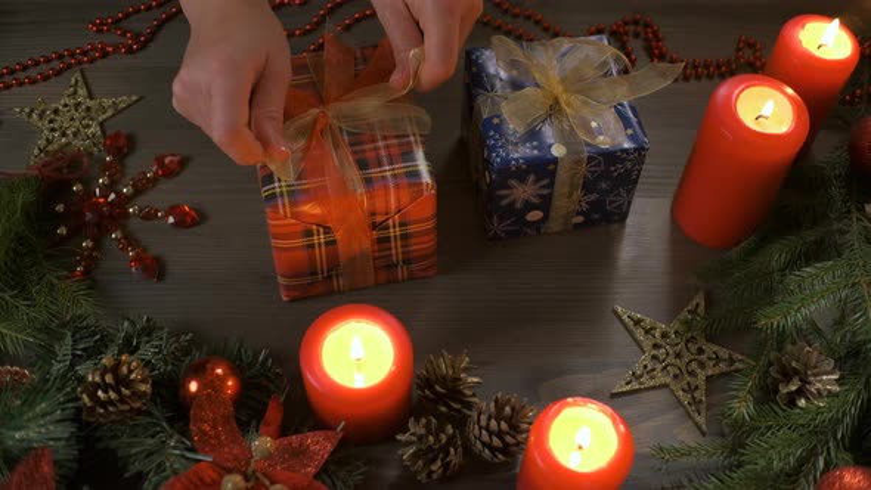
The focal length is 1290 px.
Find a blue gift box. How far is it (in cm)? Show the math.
Pixel: (538, 161)
Edge pixels: (464, 120), (629, 207)
Span in the image = sqrt((629 - 464)^2 + (207 - 120)^2) = 187 px
Real span ≈ 13.1 cm
Distance from the camera = focal length * real span / span in the image = 1290 * 13.1 / 187 = 90.4 cm
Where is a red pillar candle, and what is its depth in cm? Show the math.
Pixel: (738, 160)
Edge pixels: (700, 242), (777, 80)
Span in the image = sqrt((777 - 700)^2 + (242 - 80)^2) = 179 px
Real span ≈ 12.4 cm
Distance from the camera = focal length * real span / span in the image = 1290 * 12.4 / 179 = 89.4 cm
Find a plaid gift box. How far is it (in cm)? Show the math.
Pixel: (383, 198)
Edge pixels: (291, 298), (412, 124)
Span in the image = sqrt((412 - 291)^2 + (298 - 124)^2) = 212 px
Real span ≈ 14.4 cm
Distance from the camera = focal length * real span / span in the image = 1290 * 14.4 / 212 = 87.6 cm
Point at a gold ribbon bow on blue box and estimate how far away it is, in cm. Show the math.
Pixel: (569, 104)
Edge pixels: (552, 232), (577, 39)
Span in the image = sqrt((577 - 552)^2 + (232 - 39)^2) = 195 px
Real span ≈ 13.7 cm
Distance from the camera = focal length * real span / span in the image = 1290 * 13.7 / 195 = 90.6 cm
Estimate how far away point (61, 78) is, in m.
1.001
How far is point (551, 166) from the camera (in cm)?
88.3
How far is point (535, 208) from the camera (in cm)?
91.8
